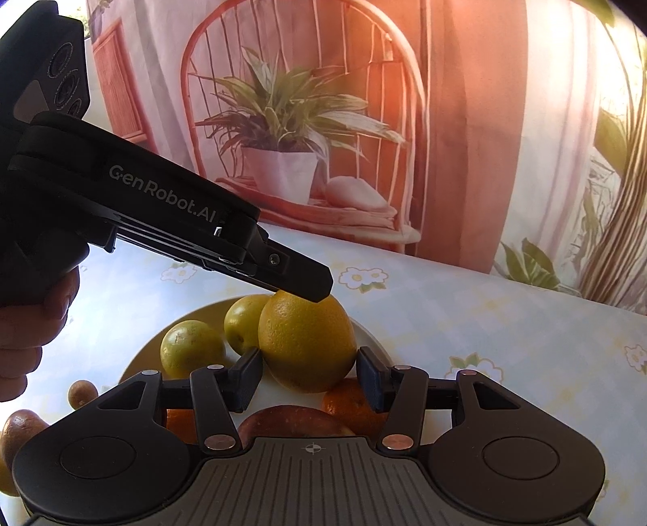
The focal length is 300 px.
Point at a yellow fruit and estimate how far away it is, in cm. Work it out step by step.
Location: (306, 340)
Edge pixels: (258, 338), (355, 348)
Span in pixels = √((355 - 258)² + (348 - 338)²) = 98 px
True span ≈ 4.5 cm
Depth = focal length × true span / span in pixels = 300 × 4.5 / 98 = 13.8 cm
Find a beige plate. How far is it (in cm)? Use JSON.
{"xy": [268, 395], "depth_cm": 19.1}
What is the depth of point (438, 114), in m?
0.272
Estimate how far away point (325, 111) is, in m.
0.330
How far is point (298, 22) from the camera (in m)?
0.259
